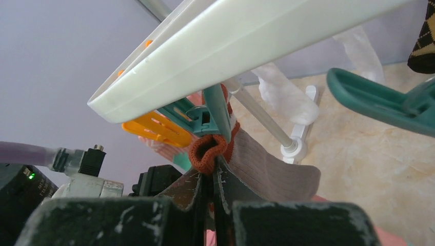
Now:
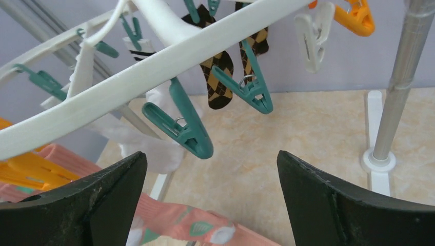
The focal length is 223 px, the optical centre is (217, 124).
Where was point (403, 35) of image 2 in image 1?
out of view
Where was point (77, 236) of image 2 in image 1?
on the gripper
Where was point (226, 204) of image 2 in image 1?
[390, 224]
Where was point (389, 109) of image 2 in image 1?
out of view
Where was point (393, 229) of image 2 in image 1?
on the gripper
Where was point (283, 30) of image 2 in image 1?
out of view
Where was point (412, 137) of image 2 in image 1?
out of view
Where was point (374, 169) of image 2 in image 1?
out of view
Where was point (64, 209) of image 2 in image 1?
on the gripper
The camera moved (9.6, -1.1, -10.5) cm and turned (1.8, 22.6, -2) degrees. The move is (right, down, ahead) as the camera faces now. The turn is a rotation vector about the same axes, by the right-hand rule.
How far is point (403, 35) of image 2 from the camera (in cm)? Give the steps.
Same point in image 1: out of view, so can't triangulate
Depth by eye ≈ 23.2 cm
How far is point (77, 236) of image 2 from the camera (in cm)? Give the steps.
Same point in image 1: it moves with the camera, so can't triangulate
Depth by eye ≈ 7.4 cm
